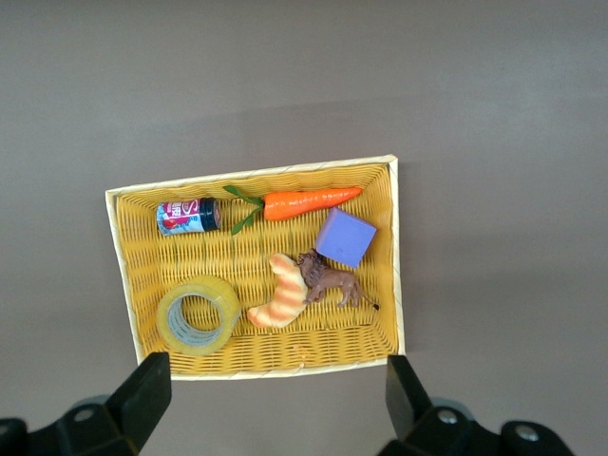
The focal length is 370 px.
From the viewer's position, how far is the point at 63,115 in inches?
20.94

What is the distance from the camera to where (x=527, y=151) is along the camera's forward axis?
0.527 m

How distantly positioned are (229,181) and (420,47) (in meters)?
0.324

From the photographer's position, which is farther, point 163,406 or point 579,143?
point 579,143

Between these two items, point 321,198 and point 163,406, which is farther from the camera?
point 321,198

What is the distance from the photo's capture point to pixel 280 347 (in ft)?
1.790

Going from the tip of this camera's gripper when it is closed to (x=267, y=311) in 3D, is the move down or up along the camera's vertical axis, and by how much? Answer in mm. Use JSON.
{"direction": "down", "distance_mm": 62}

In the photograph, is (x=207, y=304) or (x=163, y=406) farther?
(x=207, y=304)

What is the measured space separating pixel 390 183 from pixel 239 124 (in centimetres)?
23.2

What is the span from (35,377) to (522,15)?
3.012 ft

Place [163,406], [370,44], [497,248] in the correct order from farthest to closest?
[497,248] > [370,44] > [163,406]

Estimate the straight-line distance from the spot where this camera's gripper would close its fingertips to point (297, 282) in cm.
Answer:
37.0

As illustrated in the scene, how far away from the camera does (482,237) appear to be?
546mm

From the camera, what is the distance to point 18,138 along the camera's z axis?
1.766 ft

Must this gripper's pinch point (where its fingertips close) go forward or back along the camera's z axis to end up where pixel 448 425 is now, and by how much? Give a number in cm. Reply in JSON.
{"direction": "back", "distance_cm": 6.4}

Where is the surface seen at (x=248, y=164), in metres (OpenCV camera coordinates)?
(-0.084, -0.094, 0.538)

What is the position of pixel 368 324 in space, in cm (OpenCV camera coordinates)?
(9.5, 14.6, 56.3)

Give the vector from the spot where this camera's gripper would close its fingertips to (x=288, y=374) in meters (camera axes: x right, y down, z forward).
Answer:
(-0.013, 0.137, 0.333)

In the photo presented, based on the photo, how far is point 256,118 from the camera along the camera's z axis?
20.78 inches

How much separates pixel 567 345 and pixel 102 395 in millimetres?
747

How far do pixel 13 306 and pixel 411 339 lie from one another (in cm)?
63.0

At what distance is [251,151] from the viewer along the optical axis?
53.5cm

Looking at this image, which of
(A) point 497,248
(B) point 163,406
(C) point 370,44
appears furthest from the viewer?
(A) point 497,248

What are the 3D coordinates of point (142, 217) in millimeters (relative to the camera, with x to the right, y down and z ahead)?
(-236, -18, 527)

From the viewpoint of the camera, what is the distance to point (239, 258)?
56.1 cm

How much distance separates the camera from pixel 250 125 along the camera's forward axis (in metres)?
0.530

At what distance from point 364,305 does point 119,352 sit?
398 mm
